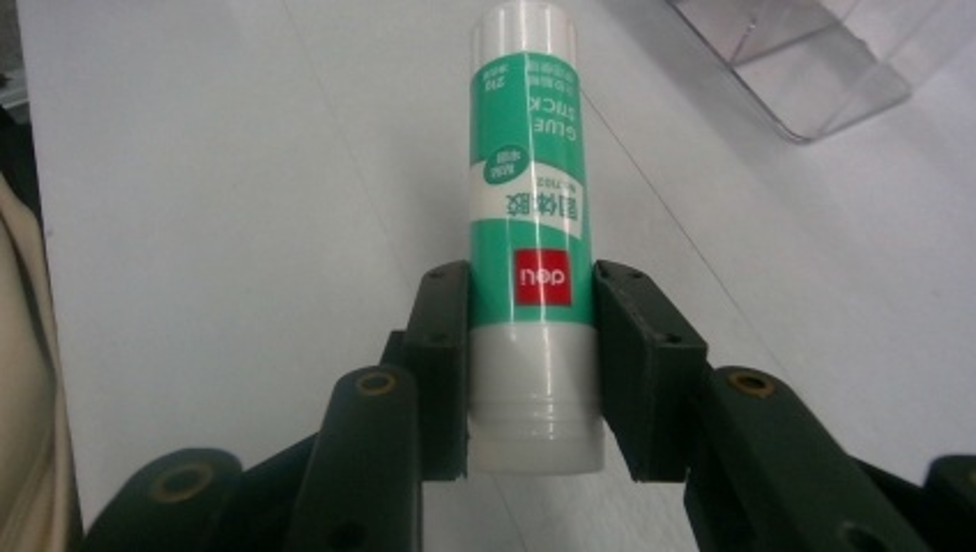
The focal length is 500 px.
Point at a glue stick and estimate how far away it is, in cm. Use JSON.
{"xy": [537, 422], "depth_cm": 7.9}
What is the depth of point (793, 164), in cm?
18.0
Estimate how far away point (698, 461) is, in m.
0.07
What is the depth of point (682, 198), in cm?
17.5
